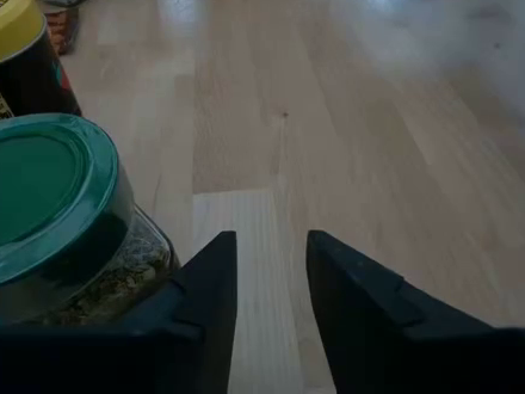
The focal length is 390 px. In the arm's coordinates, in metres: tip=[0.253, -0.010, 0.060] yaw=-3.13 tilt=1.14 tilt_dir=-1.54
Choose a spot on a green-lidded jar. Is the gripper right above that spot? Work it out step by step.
Green-lidded jar: pixel (20, 242)
Spot straight below the gripper: (269, 339)
Error right in the picture ≈ -0.044 m
Error up in the picture ≈ -0.025 m (measured in the arm's xy plane; from this camera angle, the point appears above the landing spot)
Picture right, in the arm's axes = (cos(yaw), sin(yaw)) = (cos(-3.13), sin(-3.13)) = (-1.000, -0.012)
Picture up, in the arm's axes = (-sin(yaw), cos(yaw)) = (0.012, -1.000)
Move = error right * picture right + error up * picture up = -0.044 * (-1.000, -0.012) + (-0.025) * (0.012, -1.000) = (0.044, 0.026) m
Goal = tip + move = (0.253, -0.010) + (0.044, 0.026) = (0.297, 0.016) m
Length of the move = sqrt(0.044^2 + 0.026^2) = 0.051 m
Lined up (within 0.02 m)? 0.051 >= 0.02, so no
